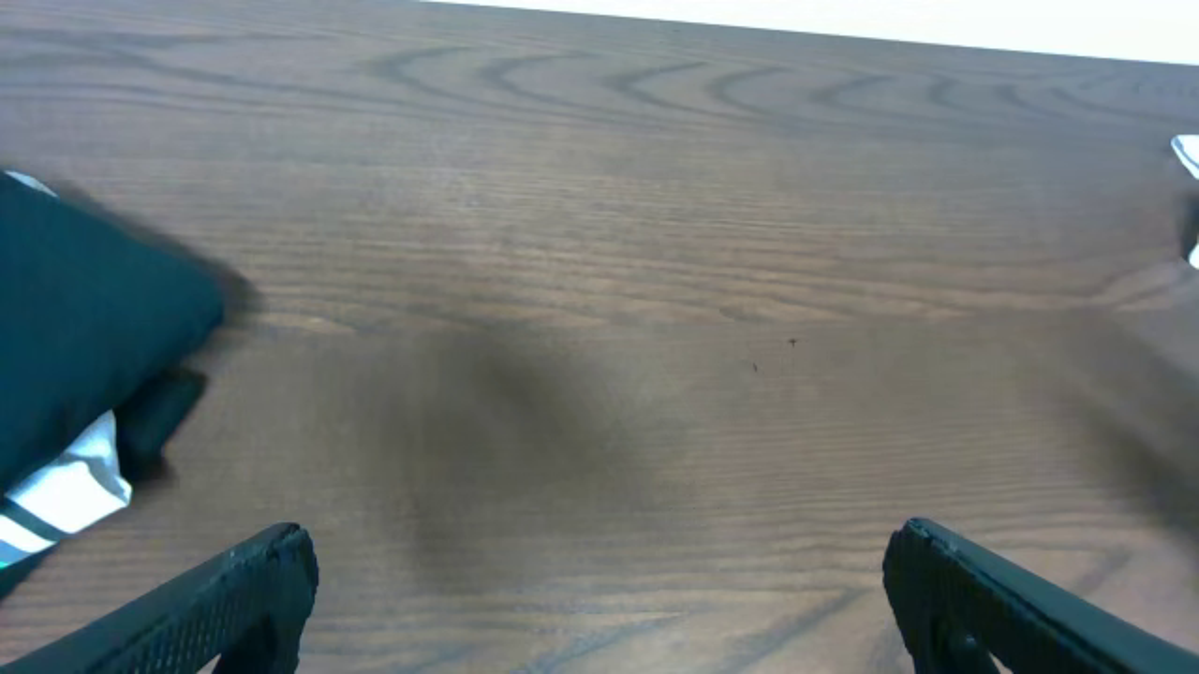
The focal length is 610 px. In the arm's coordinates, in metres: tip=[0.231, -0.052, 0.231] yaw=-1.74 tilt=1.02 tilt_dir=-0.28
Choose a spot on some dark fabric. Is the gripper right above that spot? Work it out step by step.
Dark fabric: at (109, 306)
Spot straight below the gripper: (509, 659)
Error right in the picture ≈ -0.198 m
Error up in the picture ≈ 0.133 m
Picture right, in the arm's axes = (cos(yaw), sin(yaw)) = (cos(-1.74), sin(-1.74)) = (-0.168, -0.986)
Picture up, in the arm's axes = (-sin(yaw), cos(yaw)) = (0.986, -0.168)
Move = error right * picture right + error up * picture up = -0.198 * (-0.168, -0.986) + 0.133 * (0.986, -0.168) = (0.164, 0.173) m
Goal = tip + move = (0.231, -0.052) + (0.164, 0.173) = (0.395, 0.121) m
Distance to move = sqrt(0.164^2 + 0.173^2) = 0.238 m
Lined up (within 0.02 m)? 0.238 >= 0.02, so no
